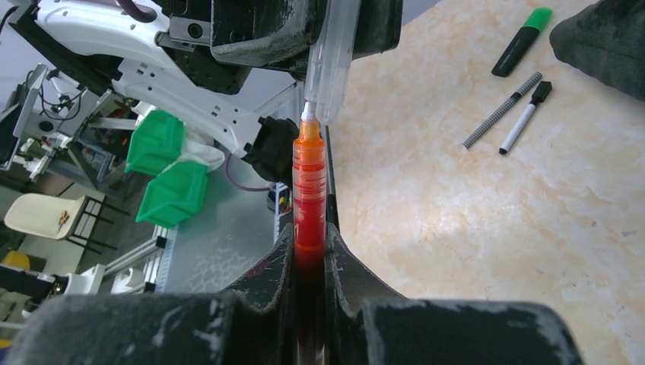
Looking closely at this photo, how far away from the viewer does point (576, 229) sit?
0.325 meters

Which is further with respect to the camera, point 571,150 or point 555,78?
point 555,78

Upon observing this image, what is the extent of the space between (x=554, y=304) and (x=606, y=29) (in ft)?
0.840

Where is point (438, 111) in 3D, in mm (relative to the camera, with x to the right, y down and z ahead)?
(176, -112, 499)

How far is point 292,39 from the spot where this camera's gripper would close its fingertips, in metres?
0.090

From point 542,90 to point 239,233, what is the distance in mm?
549

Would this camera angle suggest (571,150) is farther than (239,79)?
Yes

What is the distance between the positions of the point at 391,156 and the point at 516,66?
0.690ft

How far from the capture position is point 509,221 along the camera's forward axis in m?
0.367

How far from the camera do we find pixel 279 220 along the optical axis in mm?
602

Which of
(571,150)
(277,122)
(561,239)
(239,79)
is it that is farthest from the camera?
(277,122)

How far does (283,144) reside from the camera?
50.7 cm

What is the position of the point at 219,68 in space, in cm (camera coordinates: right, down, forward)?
(-8.1, -9.1, 25.6)

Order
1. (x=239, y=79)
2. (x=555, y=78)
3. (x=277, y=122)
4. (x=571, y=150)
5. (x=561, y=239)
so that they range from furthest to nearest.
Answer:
(x=277, y=122), (x=555, y=78), (x=571, y=150), (x=561, y=239), (x=239, y=79)

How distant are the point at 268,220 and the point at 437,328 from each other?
1.979 feet

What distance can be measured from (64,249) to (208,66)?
453.2 cm

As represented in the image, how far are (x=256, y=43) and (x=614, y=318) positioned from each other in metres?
0.363

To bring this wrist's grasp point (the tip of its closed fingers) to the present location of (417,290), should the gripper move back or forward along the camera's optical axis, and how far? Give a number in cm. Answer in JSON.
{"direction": "forward", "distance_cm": 24.6}

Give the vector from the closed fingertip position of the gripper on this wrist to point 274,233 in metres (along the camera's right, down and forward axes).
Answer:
(-0.084, 0.068, 0.447)

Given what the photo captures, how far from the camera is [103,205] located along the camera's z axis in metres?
3.412

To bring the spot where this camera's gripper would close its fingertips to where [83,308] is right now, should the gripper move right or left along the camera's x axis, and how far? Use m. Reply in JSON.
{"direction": "left", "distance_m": 0.021}

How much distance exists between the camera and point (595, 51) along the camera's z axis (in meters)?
0.317

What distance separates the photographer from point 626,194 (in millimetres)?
313

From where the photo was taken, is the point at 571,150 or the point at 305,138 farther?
the point at 571,150

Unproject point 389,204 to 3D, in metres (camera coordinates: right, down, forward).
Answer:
(0.097, 0.029, 0.477)

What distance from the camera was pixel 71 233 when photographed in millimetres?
2928

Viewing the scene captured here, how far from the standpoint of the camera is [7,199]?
3604 mm
